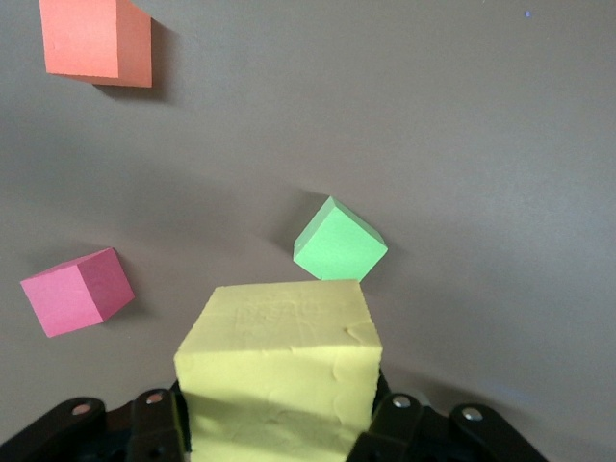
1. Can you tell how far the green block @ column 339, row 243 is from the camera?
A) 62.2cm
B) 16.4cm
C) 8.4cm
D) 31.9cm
D) 31.9cm
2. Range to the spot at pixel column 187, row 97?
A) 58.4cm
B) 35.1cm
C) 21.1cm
B) 35.1cm
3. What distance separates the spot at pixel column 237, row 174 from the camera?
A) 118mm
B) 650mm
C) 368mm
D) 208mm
C) 368mm
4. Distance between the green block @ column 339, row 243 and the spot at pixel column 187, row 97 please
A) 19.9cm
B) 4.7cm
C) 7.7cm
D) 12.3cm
A) 19.9cm
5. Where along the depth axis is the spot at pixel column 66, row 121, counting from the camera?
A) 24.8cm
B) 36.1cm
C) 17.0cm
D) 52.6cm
B) 36.1cm
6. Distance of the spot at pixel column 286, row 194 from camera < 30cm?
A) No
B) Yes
A) No
